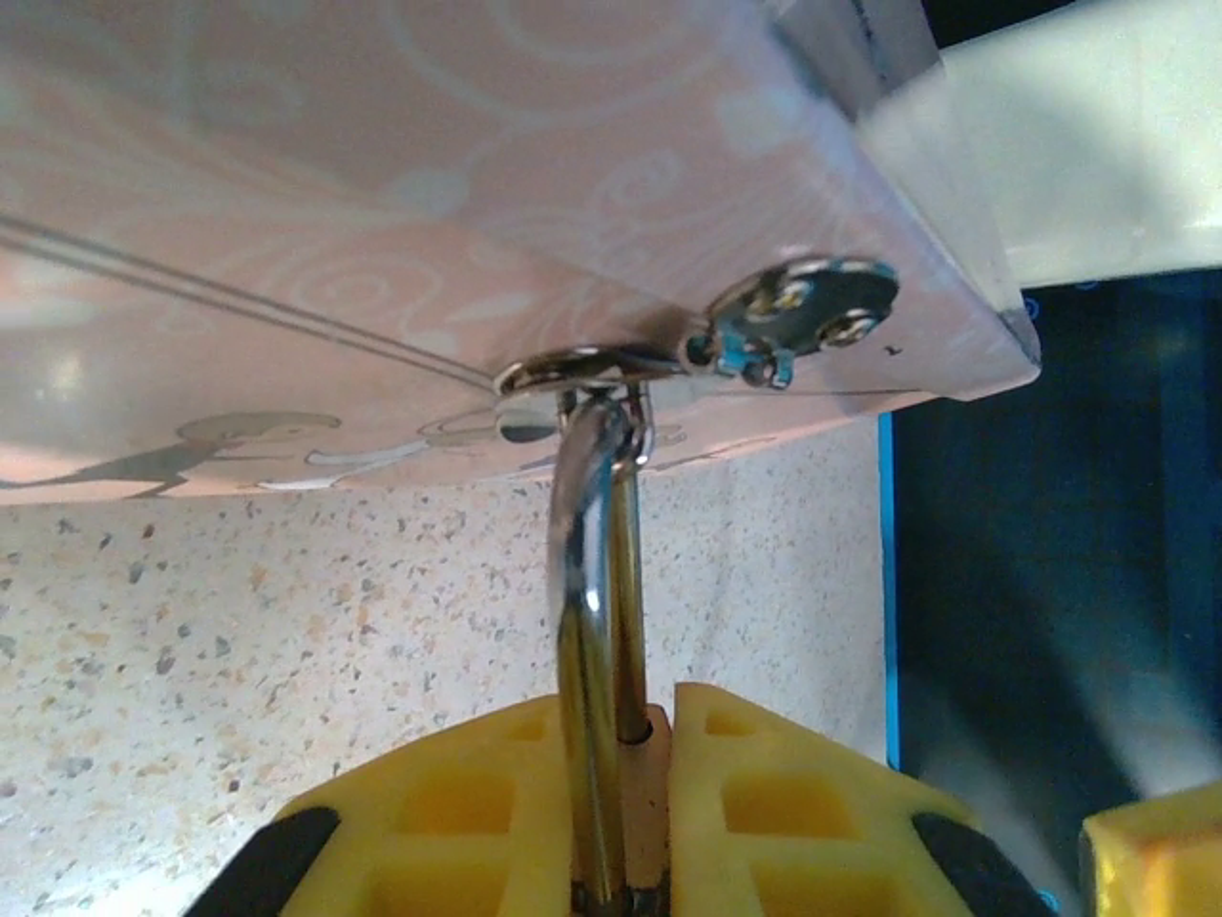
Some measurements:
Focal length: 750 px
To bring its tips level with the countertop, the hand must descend eight centimetres.
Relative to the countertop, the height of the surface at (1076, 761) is eleven centimetres.
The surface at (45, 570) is zero centimetres above the countertop.
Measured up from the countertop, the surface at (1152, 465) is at sixteen centimetres.
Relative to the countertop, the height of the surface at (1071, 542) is eleven centimetres.
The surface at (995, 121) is ten centimetres above the countertop.
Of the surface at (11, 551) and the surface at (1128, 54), the surface at (1128, 54) is higher.
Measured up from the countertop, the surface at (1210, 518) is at nineteen centimetres.
